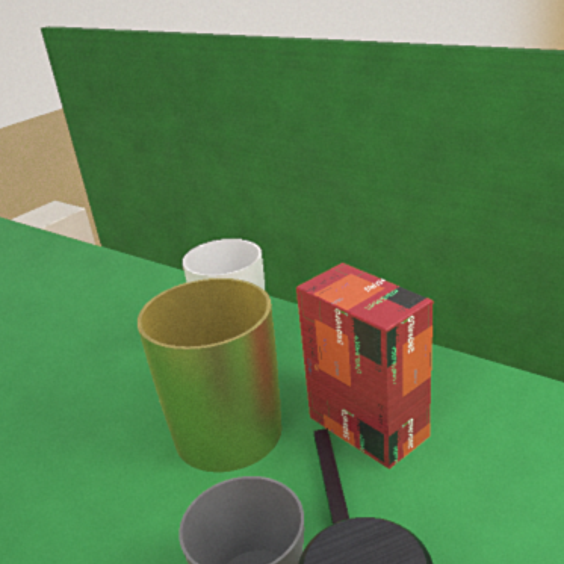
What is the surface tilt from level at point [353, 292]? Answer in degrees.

0 degrees.

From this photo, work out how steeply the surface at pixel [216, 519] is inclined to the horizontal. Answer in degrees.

81 degrees.

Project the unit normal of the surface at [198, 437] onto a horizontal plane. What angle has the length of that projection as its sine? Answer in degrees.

87 degrees.

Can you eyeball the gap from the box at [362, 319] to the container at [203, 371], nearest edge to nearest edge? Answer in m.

0.022 m.

